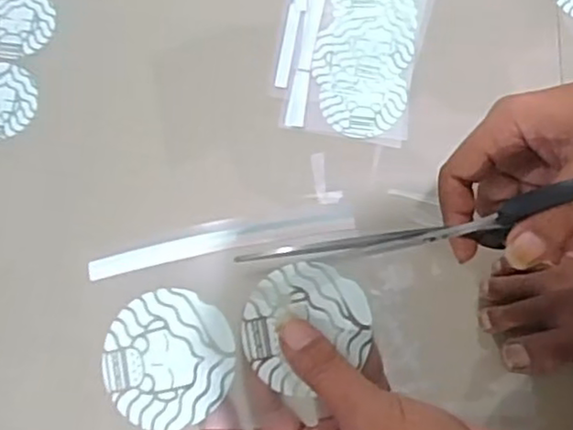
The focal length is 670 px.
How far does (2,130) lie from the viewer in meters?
0.580

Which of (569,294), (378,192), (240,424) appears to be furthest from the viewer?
(378,192)

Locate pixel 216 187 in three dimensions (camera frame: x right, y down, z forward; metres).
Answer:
(-0.055, -0.022, 0.550)

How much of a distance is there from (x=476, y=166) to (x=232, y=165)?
0.242m

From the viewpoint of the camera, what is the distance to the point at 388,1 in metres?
0.565

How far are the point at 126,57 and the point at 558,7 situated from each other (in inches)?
14.55

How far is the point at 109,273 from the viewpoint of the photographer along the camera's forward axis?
13.97 inches

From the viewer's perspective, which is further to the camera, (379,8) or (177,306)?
(379,8)

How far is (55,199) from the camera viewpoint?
566 millimetres

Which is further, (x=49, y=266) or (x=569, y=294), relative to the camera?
(x=49, y=266)

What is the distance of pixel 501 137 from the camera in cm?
35.2

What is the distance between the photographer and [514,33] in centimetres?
55.0

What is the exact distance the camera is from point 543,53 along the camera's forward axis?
1.786 ft

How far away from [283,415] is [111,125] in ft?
1.059

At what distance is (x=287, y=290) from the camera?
1.151ft

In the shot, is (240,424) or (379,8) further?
(379,8)

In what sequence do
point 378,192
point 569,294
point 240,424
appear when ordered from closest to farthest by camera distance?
point 240,424, point 569,294, point 378,192

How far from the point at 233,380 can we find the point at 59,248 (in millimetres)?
276

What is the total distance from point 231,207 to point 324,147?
89 millimetres

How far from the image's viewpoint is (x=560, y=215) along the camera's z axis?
1.025 feet

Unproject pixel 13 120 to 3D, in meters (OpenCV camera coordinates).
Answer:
(-0.224, -0.078, 0.581)

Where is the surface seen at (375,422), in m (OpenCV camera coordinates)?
(0.041, 0.095, 0.302)

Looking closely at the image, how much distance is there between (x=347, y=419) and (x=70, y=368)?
12.08 inches
